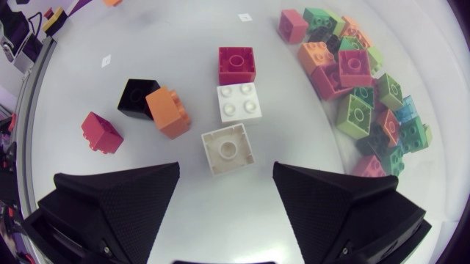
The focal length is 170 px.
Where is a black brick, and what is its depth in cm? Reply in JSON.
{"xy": [137, 97], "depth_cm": 13.2}
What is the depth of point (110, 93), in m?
0.156
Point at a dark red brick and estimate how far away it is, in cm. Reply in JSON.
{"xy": [236, 64], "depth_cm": 15.0}
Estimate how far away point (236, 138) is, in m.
0.122
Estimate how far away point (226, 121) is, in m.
0.126
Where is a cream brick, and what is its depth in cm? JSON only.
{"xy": [229, 149], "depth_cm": 11.9}
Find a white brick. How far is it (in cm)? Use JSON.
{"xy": [239, 101], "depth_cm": 13.1}
